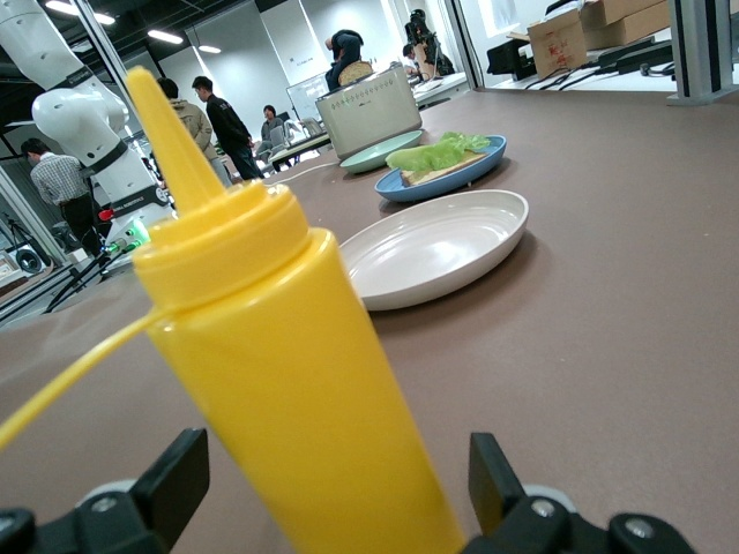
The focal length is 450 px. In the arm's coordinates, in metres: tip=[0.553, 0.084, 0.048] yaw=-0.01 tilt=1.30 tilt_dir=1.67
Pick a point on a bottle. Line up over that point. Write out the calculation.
Bottle: at (262, 331)
Spot straight below the gripper: (394, 530)
Offset right in the image ≈ 0.020 m, ignoring height (the point only appears left of the landing spot because of the viewpoint)
Offset up in the image ≈ -0.052 m, ignoring height (the point only appears above the landing spot because of the viewpoint)
Image right, in the arm's axes = (cos(yaw), sin(yaw)) = (cos(-0.01), sin(-0.01)) = (1.000, -0.010)
Image up, in the arm's axes = (-sin(yaw), cos(yaw)) = (0.010, 1.000)
Move = offset right · image right + offset up · image up = 0.020 · (1.000, -0.010) + (-0.052) · (0.010, 1.000) = (0.019, -0.052) m
Goal = tip + move = (0.553, 0.084) + (0.019, -0.052) = (0.572, 0.032) m
Length of the move = √(0.019² + (-0.052)²) = 0.055 m
Lined up before the move (within 0.02 m)? 0.055 ≥ 0.02, so no
